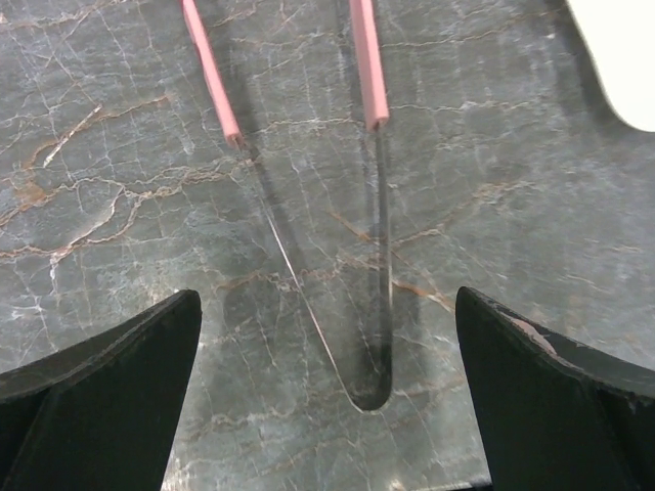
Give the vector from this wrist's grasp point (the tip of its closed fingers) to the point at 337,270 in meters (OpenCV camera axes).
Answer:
(0.005, -0.009, 0.035)

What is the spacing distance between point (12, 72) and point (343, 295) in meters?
0.166

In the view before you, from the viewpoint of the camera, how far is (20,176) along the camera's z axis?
0.179m

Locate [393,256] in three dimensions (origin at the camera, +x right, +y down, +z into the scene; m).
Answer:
(0.028, 0.005, 0.187)

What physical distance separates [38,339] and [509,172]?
207mm

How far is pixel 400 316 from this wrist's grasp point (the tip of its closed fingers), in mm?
48

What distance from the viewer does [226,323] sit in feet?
0.586

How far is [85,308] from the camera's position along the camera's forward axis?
0.175 m

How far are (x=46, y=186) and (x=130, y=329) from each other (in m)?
0.107

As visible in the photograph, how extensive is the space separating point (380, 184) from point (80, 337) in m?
0.136

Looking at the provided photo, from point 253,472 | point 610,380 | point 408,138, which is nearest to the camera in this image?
point 610,380

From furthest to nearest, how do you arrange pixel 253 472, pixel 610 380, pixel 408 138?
pixel 408 138, pixel 253 472, pixel 610 380

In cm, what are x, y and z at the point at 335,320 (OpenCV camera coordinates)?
(0.3, 3.1, 18.2)

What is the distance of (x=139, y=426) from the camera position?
0.104 m

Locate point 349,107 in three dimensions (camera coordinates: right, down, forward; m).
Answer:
(0.010, -0.060, 0.193)

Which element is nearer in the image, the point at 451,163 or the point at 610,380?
the point at 610,380

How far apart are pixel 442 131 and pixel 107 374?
0.161m

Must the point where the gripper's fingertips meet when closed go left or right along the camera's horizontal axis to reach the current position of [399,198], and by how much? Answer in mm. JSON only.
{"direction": "right", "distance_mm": 32}

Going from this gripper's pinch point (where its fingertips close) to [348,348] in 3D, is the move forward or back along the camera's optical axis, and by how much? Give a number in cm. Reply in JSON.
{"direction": "forward", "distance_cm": 3.2}

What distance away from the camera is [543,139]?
7.78 inches

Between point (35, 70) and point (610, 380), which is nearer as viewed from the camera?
point (610, 380)

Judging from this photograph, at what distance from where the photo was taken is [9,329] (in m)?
0.172

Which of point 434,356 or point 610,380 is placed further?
point 434,356

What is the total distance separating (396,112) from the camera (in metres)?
0.194

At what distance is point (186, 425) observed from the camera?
173mm

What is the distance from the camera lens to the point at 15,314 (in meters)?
0.173

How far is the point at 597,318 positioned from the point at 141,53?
0.227 m
